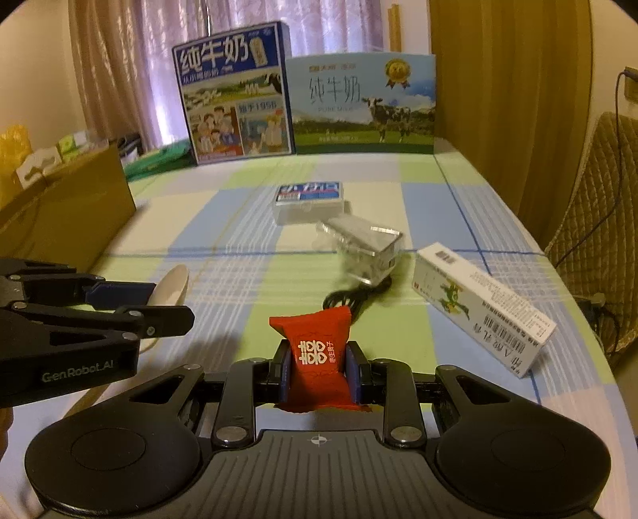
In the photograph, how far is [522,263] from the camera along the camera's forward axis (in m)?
0.265

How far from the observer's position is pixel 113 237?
386mm

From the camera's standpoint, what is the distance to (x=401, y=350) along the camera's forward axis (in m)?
0.207

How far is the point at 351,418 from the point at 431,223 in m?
0.257

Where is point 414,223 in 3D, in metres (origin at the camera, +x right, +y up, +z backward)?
(0.113, 0.061, -0.335)

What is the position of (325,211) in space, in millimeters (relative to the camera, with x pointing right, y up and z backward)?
(9, 75, -343)

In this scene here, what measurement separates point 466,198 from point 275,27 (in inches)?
17.38

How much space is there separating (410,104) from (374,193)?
0.228m

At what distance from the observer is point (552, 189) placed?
0.646 m

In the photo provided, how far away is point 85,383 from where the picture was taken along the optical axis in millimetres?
82

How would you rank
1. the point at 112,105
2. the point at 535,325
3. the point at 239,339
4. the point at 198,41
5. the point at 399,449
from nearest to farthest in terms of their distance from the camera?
the point at 399,449, the point at 535,325, the point at 239,339, the point at 198,41, the point at 112,105

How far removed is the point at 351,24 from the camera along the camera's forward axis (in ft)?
3.303

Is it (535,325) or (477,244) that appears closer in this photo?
(535,325)

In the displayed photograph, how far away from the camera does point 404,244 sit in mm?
305

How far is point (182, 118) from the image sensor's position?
137.8cm

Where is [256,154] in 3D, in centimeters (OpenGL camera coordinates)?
(-12.5, 24.8, -56.8)

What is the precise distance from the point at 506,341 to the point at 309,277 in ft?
0.592

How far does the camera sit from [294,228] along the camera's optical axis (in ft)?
1.145

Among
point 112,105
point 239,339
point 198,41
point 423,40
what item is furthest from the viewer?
point 112,105

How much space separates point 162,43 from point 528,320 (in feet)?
6.041

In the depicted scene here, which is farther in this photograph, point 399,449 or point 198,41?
point 198,41
